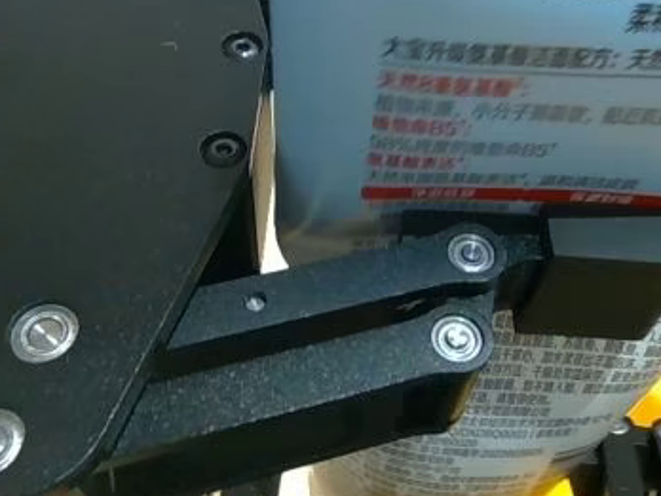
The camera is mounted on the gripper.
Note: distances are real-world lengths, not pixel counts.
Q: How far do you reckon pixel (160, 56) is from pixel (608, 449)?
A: 10.6 centimetres.
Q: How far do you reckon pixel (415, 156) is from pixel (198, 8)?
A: 3.9 centimetres.
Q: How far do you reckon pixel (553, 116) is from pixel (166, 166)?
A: 4.1 centimetres.
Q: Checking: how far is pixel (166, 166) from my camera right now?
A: 8.3 centimetres.
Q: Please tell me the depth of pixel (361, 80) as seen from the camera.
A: 7.1 centimetres.
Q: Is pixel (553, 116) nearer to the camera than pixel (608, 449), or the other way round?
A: Pixel (553, 116).
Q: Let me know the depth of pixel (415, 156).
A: 7.8 centimetres.
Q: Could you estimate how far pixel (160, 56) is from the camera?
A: 9.2 centimetres.
